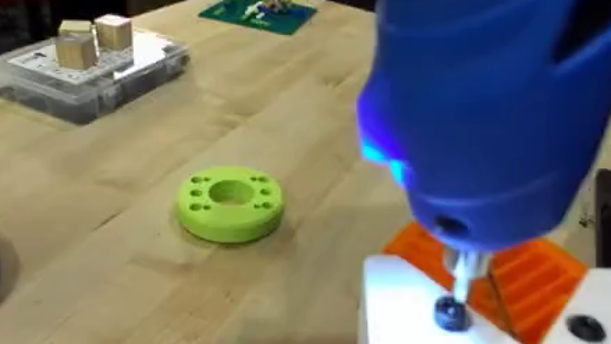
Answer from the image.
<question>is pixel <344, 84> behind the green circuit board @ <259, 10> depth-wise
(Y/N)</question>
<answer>N</answer>
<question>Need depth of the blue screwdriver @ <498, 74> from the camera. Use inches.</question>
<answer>The camera is 3.6 in from the blue screwdriver @ <498, 74>.</answer>
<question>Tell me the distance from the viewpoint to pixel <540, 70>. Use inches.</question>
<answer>About 3.5 in.</answer>
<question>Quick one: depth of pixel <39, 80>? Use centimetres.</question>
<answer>I'd estimate 54.7 cm.</answer>
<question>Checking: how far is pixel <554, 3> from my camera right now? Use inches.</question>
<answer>The depth is 3.3 in.</answer>
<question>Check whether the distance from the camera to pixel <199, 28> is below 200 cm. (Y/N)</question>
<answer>Y</answer>
